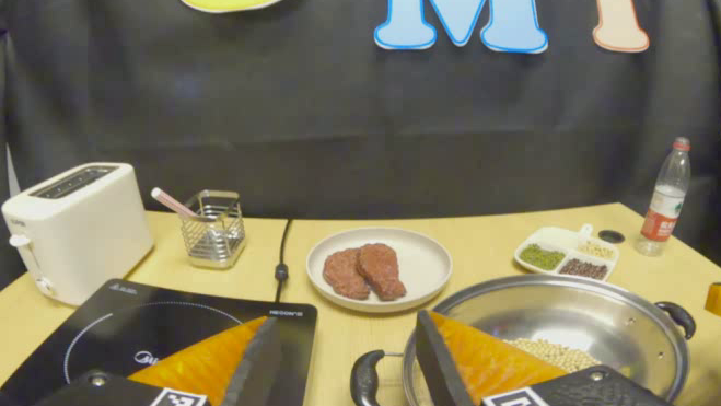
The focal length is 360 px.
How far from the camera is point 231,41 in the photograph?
57.5 cm

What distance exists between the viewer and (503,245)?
2.001 ft

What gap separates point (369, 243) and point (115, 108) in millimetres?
636

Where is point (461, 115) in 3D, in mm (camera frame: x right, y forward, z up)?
(214, 693, 204)

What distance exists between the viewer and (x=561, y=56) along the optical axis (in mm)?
637

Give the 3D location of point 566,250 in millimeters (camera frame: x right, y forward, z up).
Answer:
(357, 536, -107)

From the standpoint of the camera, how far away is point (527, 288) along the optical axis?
35.3 centimetres

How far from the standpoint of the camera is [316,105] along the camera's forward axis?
25.86 inches

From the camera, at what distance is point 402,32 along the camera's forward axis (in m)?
0.597

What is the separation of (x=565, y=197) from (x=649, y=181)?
37.3 centimetres

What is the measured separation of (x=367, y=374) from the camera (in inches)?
9.86

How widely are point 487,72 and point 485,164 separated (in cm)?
23.5

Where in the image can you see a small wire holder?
(213, 230)

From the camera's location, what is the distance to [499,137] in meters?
0.724

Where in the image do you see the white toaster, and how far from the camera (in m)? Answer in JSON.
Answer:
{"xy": [78, 230], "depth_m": 0.357}

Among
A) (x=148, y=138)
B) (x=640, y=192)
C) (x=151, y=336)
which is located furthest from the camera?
(x=640, y=192)

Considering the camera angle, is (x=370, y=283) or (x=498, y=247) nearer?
(x=370, y=283)

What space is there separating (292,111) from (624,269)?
0.714m

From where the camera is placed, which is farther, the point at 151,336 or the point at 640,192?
the point at 640,192
